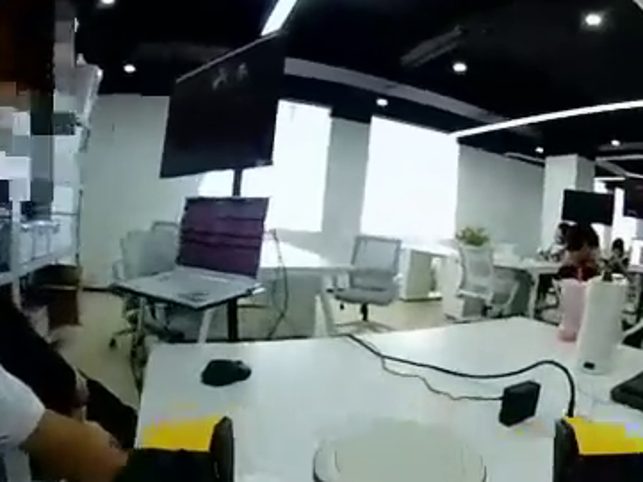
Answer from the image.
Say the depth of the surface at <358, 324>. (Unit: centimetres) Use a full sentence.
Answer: The distance between the lens and the surface at <358, 324> is 314.1cm.
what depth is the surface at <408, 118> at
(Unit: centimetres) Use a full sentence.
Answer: The surface at <408, 118> has a depth from the camera of 529.5cm.
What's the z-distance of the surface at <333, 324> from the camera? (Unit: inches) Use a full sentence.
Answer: The surface at <333, 324> sits 95.1in from the camera.
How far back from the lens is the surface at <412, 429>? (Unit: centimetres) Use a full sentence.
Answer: Relative to the camera, the surface at <412, 429> sits at a depth of 13.1cm.
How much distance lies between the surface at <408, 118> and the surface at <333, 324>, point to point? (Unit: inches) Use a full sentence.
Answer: distance from the surface at <408, 118> to the surface at <333, 324> is roughly 154.4in
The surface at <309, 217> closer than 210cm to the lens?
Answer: Nope
